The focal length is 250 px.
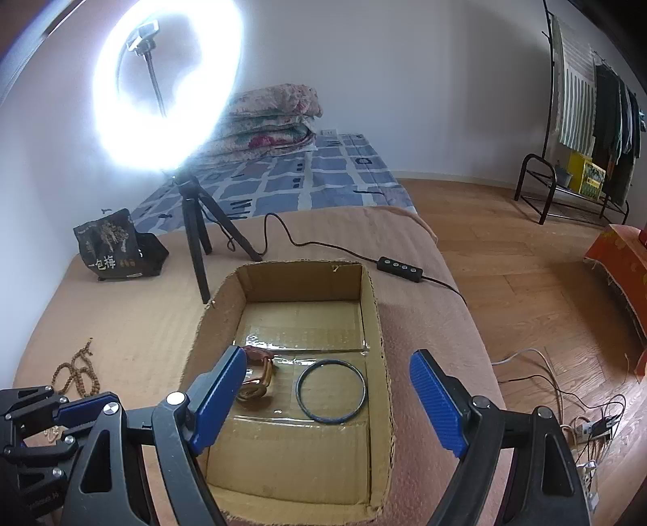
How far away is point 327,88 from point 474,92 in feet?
3.122

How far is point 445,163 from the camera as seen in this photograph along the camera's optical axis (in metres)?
1.423

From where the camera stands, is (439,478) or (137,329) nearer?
(439,478)

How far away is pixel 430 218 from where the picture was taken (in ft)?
3.690

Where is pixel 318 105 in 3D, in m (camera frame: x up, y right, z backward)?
(0.734, -0.028, -0.850)

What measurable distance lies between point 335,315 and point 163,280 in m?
0.331

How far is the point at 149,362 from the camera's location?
26.6 cm

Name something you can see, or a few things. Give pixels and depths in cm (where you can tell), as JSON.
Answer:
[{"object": "dark bangle", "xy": [330, 391]}, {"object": "open cardboard box", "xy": [323, 327], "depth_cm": 29.1}, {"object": "brown bead necklace", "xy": [77, 374]}, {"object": "black tripod", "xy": [198, 238]}, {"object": "brown-strap watch", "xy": [256, 382], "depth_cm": 22.1}, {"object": "black snack bag", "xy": [117, 242], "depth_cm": 35.6}]

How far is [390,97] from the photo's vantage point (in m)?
1.149

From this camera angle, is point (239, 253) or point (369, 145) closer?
point (239, 253)

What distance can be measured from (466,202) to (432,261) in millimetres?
1166

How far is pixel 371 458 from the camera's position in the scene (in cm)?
17.7

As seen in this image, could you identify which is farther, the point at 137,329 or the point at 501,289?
the point at 501,289

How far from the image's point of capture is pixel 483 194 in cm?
134.2

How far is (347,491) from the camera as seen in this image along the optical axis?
156 mm

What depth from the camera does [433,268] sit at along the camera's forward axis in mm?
372

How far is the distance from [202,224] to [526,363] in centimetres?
88.2

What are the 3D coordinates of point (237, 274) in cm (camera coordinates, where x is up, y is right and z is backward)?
(0.8, -10.9, -29.8)
